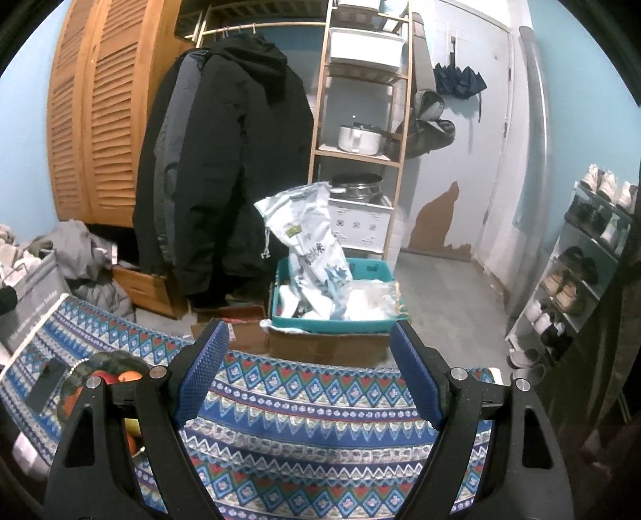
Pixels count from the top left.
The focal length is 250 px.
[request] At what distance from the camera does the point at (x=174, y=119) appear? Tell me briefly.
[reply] Maybe 503mm.
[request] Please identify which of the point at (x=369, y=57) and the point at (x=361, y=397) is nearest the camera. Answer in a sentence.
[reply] The point at (x=361, y=397) sits closer.
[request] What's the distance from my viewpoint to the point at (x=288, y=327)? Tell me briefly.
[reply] About 582mm from the camera.
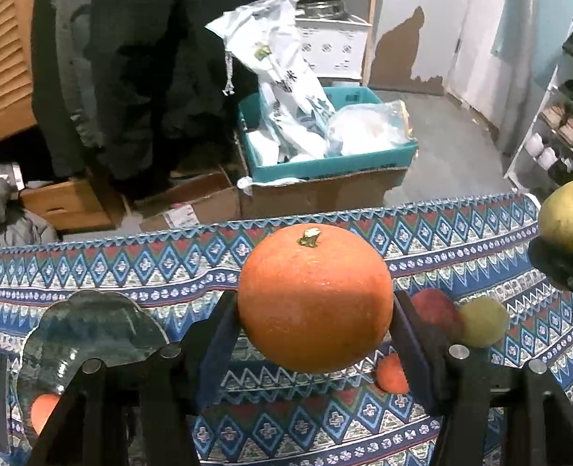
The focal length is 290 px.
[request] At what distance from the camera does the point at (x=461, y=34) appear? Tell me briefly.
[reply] Maybe 1232mm.
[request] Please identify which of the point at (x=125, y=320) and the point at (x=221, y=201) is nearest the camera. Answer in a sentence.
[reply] The point at (x=125, y=320) sits closer.
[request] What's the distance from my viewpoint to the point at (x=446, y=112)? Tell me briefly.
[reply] About 1435mm from the camera.
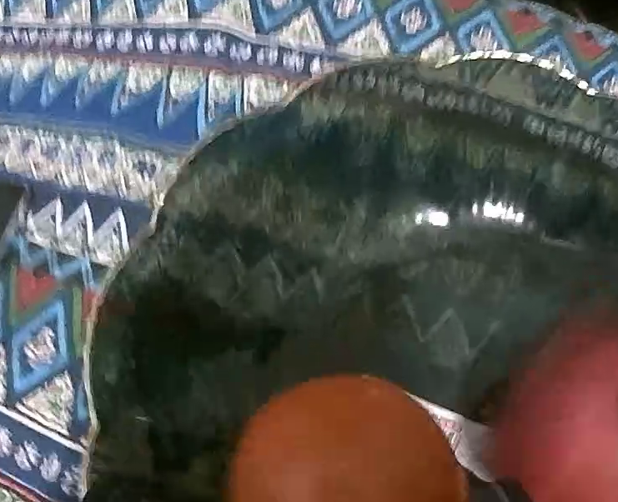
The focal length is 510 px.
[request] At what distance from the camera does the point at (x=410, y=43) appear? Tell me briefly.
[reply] Maybe 236mm.
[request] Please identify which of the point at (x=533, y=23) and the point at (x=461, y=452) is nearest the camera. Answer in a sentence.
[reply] The point at (x=461, y=452) sits closer.
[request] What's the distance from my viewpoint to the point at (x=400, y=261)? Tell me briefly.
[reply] About 192mm from the camera.
